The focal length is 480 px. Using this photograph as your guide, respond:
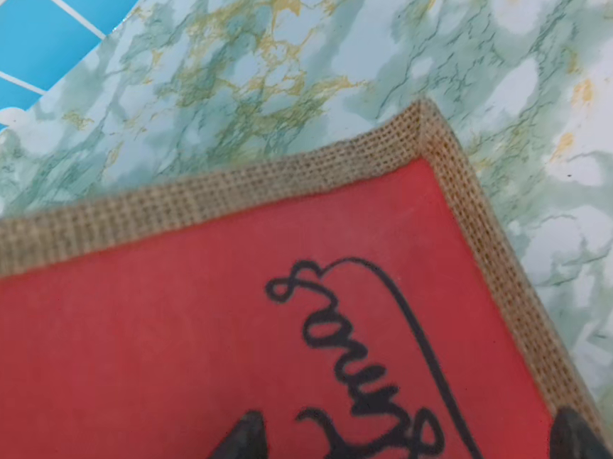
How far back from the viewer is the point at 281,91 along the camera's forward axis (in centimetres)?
35.8

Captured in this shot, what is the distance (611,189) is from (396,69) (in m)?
0.16

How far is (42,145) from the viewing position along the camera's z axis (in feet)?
1.53

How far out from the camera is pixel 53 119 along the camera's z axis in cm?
46.5

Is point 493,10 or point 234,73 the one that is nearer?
point 493,10

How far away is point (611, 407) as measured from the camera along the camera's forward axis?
0.782ft

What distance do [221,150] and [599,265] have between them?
272 millimetres

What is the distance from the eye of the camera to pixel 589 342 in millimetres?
246

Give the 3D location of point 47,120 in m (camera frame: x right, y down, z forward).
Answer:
(-0.227, -0.095, 0.468)

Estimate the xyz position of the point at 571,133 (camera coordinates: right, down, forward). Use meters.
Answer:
(0.159, -0.053, 0.259)

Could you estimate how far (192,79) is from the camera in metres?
0.40

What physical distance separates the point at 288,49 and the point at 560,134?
0.678 ft

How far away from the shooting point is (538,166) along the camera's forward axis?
0.27 metres

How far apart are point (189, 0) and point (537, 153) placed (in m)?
0.31

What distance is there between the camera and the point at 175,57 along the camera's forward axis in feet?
1.35

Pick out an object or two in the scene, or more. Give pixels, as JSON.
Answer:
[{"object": "outer red panel", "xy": [56, 377]}]

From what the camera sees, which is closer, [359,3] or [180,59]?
[359,3]

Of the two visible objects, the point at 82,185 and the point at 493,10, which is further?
the point at 82,185
